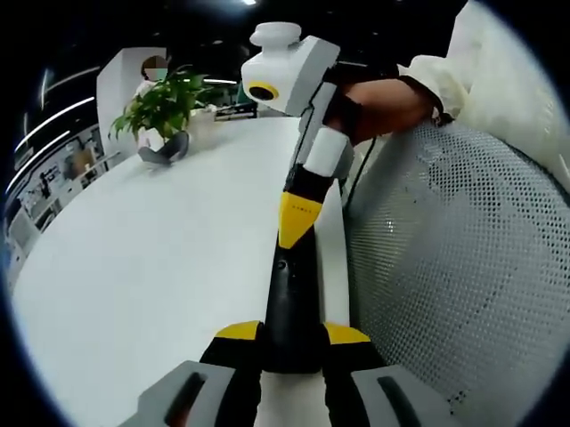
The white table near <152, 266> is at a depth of 16 cm.
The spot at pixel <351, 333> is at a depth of 8 cm.
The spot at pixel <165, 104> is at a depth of 37 cm.
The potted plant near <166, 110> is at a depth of 39 cm.
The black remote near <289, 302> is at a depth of 12 cm.
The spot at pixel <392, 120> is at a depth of 13 cm.
